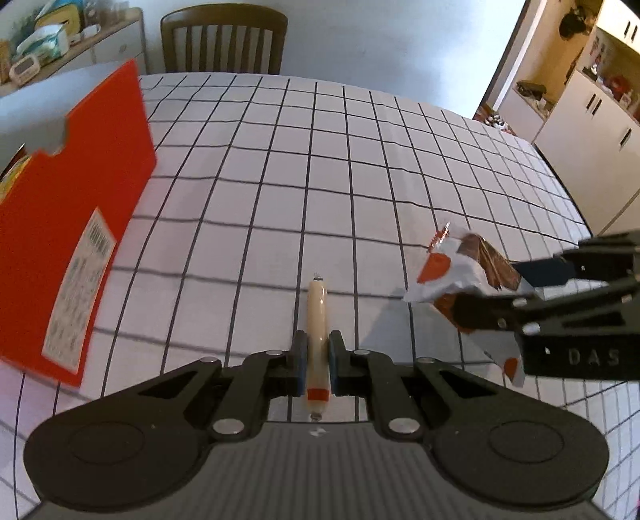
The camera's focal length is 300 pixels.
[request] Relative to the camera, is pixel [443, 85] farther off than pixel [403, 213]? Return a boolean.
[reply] true
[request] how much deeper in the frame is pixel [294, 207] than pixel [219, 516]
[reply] 7.6 inches
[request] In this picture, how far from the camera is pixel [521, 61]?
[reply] 66.4 inches
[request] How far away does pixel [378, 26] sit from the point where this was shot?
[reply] 28.1 inches
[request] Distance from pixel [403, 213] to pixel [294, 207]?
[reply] 3.6 inches
